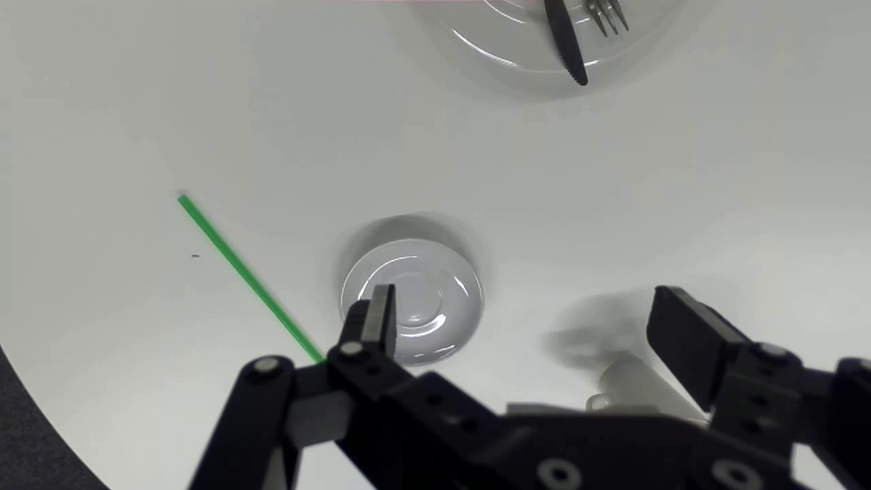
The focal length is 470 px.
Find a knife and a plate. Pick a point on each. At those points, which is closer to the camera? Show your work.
Knife: at (561, 24), depth ≈ 37.4 cm
Plate: at (416, 264), depth ≈ 46.6 cm
Depths: 37.4 < 46.6
Closer to the camera: knife
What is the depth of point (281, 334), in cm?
48.8
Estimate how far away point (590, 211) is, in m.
0.455
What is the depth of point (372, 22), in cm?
38.9
